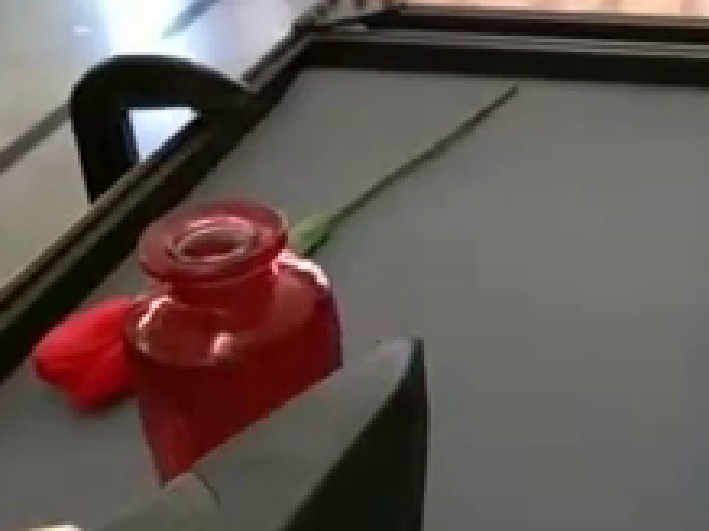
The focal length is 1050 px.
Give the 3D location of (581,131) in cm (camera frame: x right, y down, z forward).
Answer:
(12.9, -7.6, 58.0)

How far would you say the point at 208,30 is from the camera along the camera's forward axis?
3202 millimetres

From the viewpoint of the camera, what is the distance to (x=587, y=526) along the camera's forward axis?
1.116ft

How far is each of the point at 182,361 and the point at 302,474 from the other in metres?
0.182

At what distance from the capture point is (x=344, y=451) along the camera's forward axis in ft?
0.258

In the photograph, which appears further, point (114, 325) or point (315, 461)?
point (114, 325)

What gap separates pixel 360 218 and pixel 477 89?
0.159 metres

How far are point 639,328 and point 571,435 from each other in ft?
0.228

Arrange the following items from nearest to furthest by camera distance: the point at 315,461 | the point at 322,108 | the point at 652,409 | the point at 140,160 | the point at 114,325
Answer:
1. the point at 315,461
2. the point at 652,409
3. the point at 114,325
4. the point at 140,160
5. the point at 322,108

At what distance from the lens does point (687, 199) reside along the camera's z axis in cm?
50.5

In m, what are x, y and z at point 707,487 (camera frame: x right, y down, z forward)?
(0.120, 0.076, 0.345)

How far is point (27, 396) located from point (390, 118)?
0.268m

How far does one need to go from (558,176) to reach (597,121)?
0.067 meters

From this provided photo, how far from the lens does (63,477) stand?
39.4 cm

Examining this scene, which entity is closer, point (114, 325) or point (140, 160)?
point (114, 325)

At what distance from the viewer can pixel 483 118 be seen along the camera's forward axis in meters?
0.604

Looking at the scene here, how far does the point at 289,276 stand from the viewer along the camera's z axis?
270 millimetres

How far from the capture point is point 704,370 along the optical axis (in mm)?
395

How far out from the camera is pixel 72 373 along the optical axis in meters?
0.418

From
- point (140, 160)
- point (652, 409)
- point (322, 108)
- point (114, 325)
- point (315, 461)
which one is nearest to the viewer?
point (315, 461)

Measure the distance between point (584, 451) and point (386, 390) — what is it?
0.295 metres

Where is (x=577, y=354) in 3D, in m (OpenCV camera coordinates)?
(0.090, 0.036, 0.415)
